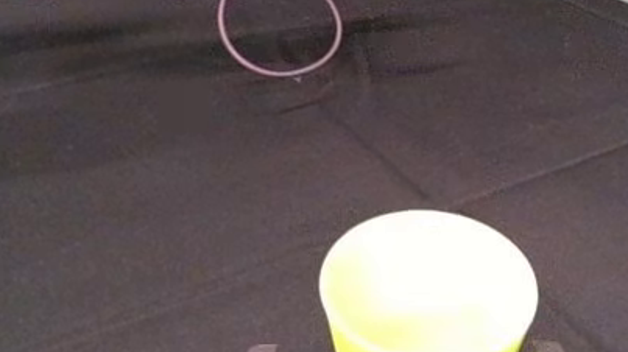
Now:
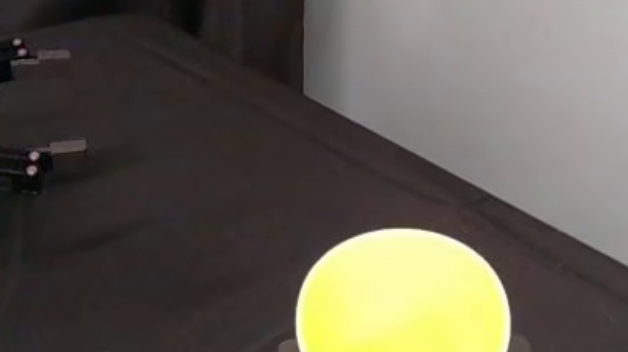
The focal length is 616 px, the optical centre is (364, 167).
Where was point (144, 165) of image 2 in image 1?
[455, 23]
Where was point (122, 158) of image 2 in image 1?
[434, 17]
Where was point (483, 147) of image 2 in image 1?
out of view
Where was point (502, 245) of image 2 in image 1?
out of view
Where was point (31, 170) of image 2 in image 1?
out of view
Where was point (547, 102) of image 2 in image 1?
out of view
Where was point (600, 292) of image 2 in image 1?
out of view
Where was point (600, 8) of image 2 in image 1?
out of view
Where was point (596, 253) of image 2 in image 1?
out of view
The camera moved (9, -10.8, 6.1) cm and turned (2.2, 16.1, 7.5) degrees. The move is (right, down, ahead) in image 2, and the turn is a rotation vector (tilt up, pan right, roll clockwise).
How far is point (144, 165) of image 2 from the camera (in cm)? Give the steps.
In image 1: (455, 23)
Lens distortion: small
With the camera's turn undone = (455, 23) rotated by (-2.2, -16.1, -7.5) degrees = (263, 48)
Parallax in x = 263 - 144 = 119 px
Pixels from centre = 263 - 364 = -101 px
Depth = (focal length · move right - pixels from centre · move ahead) / parallax = (616 · 9 - (-101) · 6.1) / 119 = (5544 - (-616.1)) / 119 = 6160.1 / 119 = 51.8 cm
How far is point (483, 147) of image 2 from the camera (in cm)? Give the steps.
In image 1: out of view, so can't triangulate
Estimated depth ≈ 82.9 cm
